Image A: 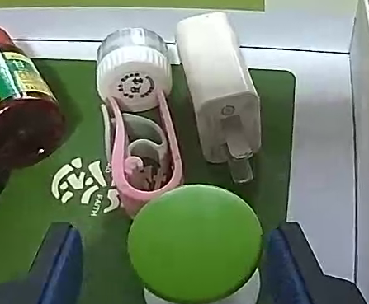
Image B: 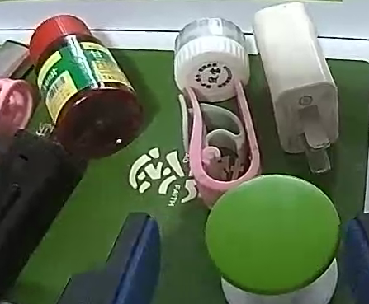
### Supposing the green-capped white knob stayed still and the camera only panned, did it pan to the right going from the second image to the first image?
Yes

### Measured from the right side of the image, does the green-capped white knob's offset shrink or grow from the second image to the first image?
Grow

